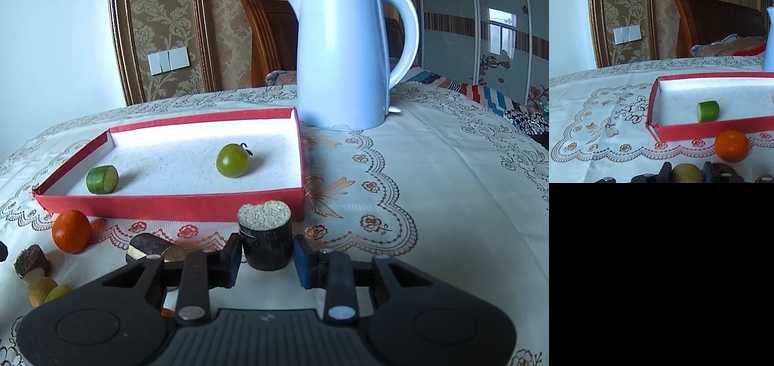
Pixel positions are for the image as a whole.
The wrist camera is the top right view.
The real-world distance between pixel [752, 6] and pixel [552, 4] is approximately 2.465 metres.
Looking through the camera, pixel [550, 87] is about 0.585 metres away.
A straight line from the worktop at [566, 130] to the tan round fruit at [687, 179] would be 0.279 metres long.
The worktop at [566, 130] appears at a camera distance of 0.314 metres.
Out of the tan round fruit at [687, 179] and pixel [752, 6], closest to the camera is the tan round fruit at [687, 179].
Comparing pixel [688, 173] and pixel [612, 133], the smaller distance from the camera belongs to pixel [688, 173].
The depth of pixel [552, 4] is 0.738 metres.
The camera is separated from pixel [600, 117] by 0.342 metres.
